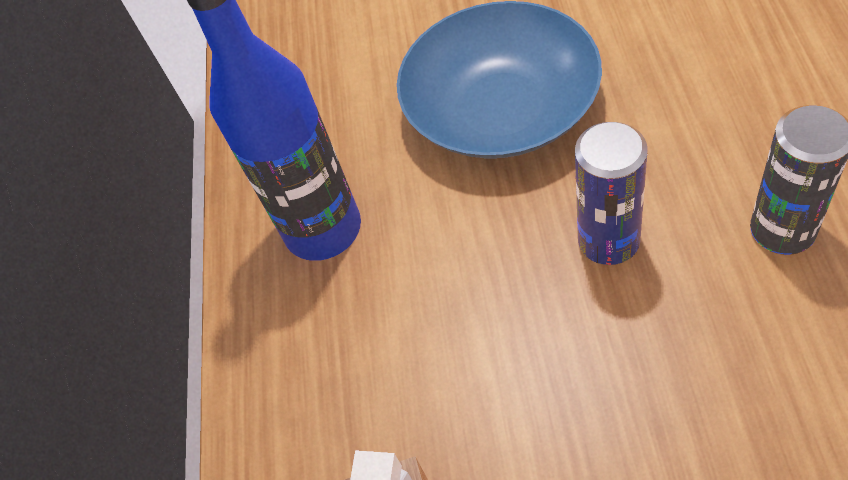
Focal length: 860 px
> How wide must the gripper open to fit around the can at (x=610, y=191)?
[a] 0.03 m [b] 0.09 m [c] 0.01 m [d] 0.05 m
d
> Of the can at (x=610, y=191) and the bowl, which one is farther from the camera?
[a] the bowl [b] the can
a
> How far would I have to move to get from the can at (x=610, y=191) to the bowl at (x=499, y=79) in a straight line?
[a] 0.17 m [b] 0.26 m
b
